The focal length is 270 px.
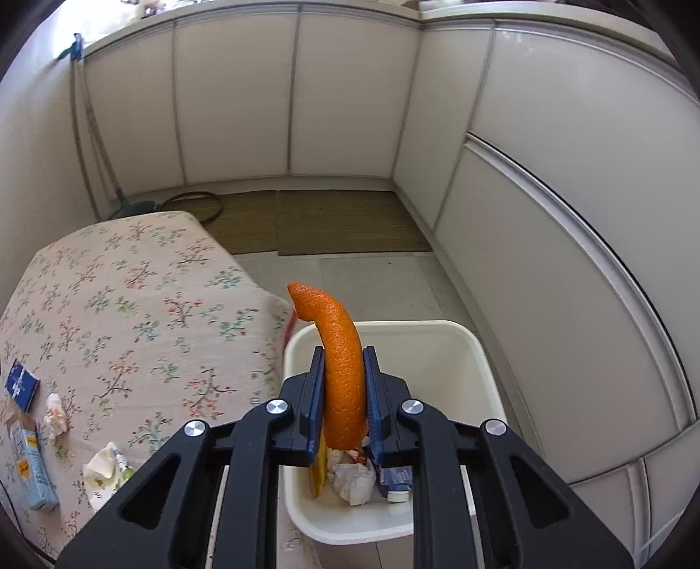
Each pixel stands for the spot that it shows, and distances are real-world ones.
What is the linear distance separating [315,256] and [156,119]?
2.487 feet

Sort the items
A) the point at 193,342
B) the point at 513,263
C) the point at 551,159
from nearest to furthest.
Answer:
1. the point at 193,342
2. the point at 551,159
3. the point at 513,263

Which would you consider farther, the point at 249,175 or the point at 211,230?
the point at 249,175

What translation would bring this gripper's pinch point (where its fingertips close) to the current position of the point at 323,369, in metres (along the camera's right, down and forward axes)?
(-0.010, -0.006, -0.029)

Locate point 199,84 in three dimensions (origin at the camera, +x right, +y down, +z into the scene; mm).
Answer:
(-466, -656, 578)

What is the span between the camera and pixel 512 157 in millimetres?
405

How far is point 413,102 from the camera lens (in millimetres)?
738

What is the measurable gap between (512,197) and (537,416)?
42.6cm

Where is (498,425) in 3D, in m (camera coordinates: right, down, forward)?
(0.046, 0.041, 0.064)

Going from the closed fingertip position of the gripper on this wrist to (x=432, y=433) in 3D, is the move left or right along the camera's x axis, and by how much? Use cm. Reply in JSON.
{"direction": "right", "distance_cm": 2.3}

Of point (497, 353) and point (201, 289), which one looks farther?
point (497, 353)

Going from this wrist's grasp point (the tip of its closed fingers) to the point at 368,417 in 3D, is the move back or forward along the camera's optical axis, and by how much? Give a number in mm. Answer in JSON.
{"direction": "back", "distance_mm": 45}

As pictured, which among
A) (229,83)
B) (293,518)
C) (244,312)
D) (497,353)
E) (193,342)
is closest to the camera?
(293,518)

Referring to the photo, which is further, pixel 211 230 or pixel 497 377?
pixel 211 230

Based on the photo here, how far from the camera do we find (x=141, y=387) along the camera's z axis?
0.207 m

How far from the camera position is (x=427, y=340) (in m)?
0.316

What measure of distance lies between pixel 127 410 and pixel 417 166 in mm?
928

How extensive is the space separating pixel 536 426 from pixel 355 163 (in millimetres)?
986

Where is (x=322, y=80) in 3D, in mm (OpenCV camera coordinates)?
(-73, -672, 676)

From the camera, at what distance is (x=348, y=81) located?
2.266 ft

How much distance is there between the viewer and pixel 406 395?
88mm

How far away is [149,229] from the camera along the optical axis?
0.361 m

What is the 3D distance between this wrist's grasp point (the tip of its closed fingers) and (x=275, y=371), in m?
0.169

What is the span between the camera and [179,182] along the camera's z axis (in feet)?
2.698

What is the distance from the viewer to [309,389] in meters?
0.087

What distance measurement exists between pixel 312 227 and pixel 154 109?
728 mm

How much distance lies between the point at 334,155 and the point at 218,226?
1.583ft
